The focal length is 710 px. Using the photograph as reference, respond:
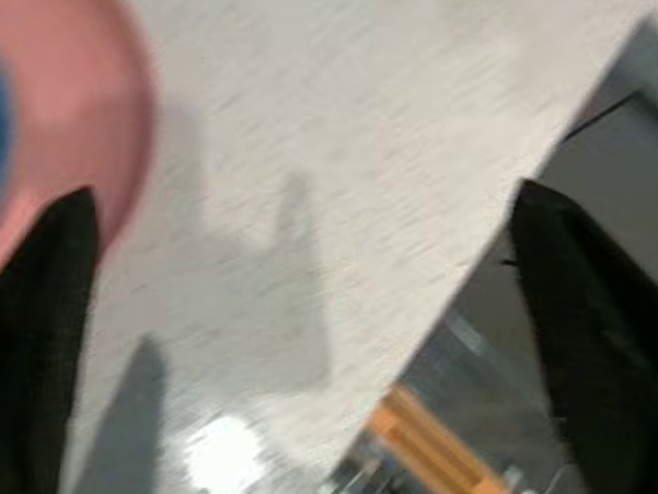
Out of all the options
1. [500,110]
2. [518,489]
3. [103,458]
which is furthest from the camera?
[518,489]

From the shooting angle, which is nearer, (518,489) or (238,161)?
(238,161)

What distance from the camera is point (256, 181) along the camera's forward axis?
0.292 metres

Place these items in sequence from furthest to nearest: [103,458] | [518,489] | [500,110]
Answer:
1. [518,489]
2. [500,110]
3. [103,458]

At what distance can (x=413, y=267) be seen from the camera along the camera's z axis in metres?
0.310

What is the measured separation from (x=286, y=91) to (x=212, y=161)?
4.9 centimetres

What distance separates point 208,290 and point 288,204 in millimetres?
51

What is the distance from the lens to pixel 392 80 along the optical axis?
1.090 ft

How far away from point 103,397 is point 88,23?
14.7cm

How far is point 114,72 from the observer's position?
0.883 feet

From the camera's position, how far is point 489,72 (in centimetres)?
35.5

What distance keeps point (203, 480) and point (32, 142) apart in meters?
0.143

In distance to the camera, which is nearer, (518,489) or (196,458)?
(196,458)

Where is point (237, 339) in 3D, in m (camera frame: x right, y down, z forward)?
(-0.037, 0.035, 0.272)

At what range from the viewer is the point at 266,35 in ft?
1.030

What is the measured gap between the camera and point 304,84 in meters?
0.314

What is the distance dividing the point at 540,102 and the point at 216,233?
182 millimetres

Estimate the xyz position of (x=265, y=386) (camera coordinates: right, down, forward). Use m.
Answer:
(-0.026, 0.053, 0.271)

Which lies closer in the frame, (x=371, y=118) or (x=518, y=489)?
(x=371, y=118)

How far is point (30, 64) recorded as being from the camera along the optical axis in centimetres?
26.9

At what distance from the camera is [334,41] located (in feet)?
1.071

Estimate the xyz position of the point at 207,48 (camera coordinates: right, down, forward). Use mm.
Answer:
(-54, -86, 302)

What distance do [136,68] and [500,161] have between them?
174mm
